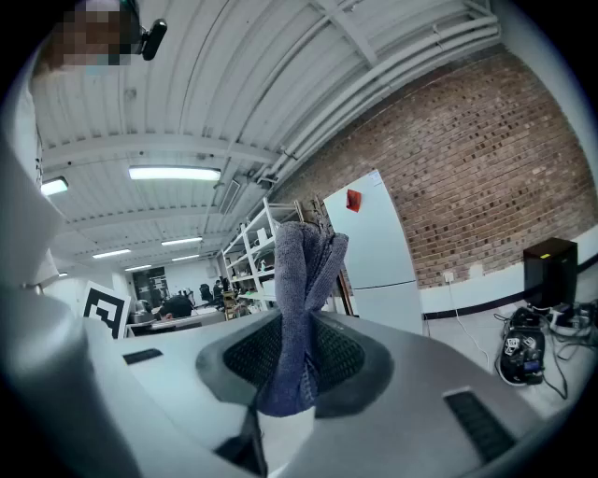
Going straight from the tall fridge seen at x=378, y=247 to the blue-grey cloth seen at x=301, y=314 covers 105 cm.
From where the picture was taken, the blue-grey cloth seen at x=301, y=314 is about 10 cm away.
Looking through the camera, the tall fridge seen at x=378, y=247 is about 96 cm away.
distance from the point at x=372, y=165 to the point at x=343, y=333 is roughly 182 cm
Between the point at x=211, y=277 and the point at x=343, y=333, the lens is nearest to the point at x=343, y=333.
